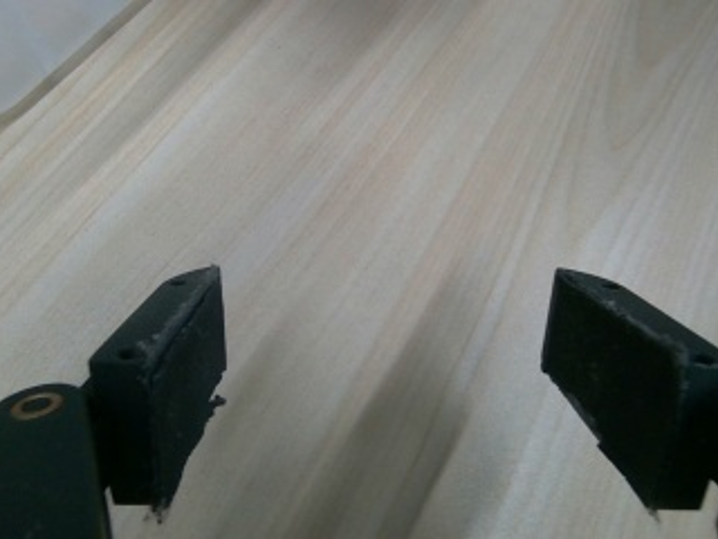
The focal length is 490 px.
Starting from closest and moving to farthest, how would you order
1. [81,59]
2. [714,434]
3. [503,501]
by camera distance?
[714,434], [503,501], [81,59]

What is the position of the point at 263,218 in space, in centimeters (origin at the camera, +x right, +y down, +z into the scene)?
(-2.7, -1.4, 13.7)

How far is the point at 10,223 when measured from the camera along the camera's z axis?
12.6 centimetres

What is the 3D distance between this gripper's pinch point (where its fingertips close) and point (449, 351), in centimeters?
2.9

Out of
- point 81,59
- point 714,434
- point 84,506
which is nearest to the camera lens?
point 84,506

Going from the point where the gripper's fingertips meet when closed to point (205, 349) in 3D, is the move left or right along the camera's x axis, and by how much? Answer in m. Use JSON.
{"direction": "left", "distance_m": 0.032}

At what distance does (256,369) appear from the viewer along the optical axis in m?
0.122

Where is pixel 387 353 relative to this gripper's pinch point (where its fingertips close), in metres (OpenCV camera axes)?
(0.001, 0.014, 0.014)

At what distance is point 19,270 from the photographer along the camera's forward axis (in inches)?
4.80

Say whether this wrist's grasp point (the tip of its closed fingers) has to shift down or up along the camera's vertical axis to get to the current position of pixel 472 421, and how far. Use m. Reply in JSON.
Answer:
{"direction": "down", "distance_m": 0.031}

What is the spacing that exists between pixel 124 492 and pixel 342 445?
0.201ft

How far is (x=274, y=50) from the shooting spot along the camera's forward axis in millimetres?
159

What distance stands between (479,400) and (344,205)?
65mm

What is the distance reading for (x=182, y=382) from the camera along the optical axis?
2.85 inches

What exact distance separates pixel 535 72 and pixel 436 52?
3.5 cm

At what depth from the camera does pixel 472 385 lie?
0.420ft

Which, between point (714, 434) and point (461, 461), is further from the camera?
point (461, 461)

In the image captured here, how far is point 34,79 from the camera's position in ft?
0.431

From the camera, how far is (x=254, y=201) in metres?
0.138

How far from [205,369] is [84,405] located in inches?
0.93

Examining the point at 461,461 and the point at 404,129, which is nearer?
the point at 461,461

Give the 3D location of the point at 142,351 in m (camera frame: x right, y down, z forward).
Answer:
(-0.029, 0.011, 0.064)

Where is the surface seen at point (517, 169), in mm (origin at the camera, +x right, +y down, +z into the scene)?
(50, -31, 155)

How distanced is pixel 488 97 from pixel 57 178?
0.442ft

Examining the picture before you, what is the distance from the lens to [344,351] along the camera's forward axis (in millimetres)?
127

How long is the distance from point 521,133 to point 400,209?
52 mm

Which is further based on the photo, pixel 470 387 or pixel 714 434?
pixel 470 387
